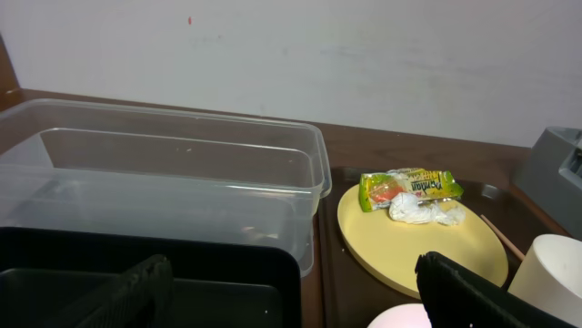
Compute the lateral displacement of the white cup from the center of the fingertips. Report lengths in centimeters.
Approximately 18.8cm right.
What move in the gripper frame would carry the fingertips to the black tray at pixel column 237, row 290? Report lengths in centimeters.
It's 4.9cm left, 14.5cm down and 11.7cm forward in the gripper's frame.
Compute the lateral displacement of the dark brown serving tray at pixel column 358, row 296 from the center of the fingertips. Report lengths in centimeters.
Approximately 6.1cm right.
